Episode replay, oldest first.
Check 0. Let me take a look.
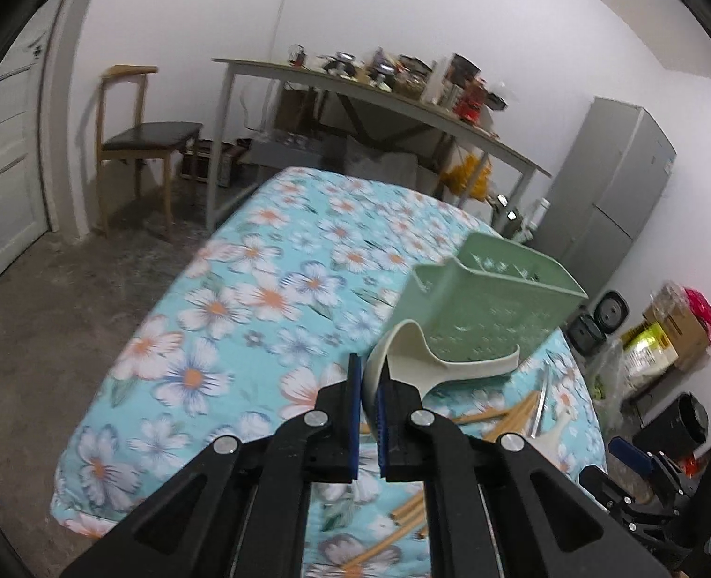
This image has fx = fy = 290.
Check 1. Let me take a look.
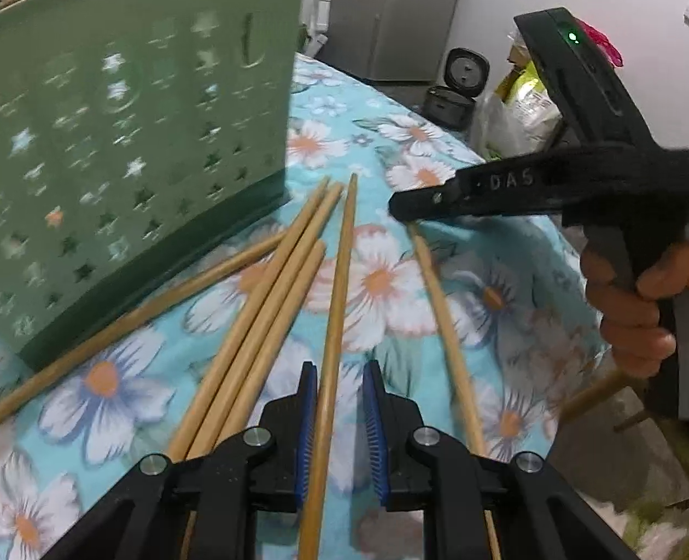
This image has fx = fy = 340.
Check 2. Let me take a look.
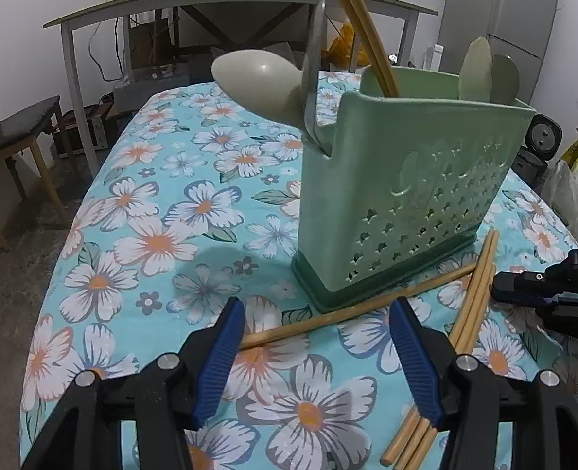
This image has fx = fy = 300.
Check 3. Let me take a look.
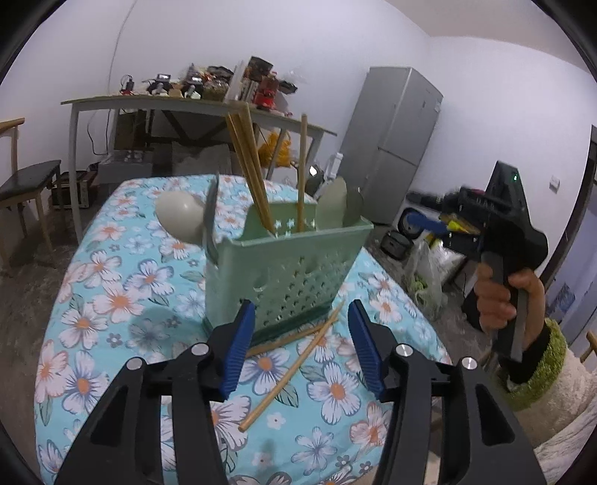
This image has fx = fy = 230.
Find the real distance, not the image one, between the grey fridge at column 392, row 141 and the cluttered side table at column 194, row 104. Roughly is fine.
173 centimeters
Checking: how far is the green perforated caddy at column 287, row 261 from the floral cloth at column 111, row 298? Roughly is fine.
22 centimeters
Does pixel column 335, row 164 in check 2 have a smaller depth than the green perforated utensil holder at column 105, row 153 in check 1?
no
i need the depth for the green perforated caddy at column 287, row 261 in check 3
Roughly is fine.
19 centimeters
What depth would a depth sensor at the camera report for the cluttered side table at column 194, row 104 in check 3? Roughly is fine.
65 centimeters
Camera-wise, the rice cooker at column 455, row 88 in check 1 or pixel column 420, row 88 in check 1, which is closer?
the rice cooker at column 455, row 88 in check 1
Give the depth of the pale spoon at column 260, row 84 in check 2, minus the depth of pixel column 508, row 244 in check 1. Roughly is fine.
-7 centimeters
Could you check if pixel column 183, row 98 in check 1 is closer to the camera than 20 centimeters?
yes
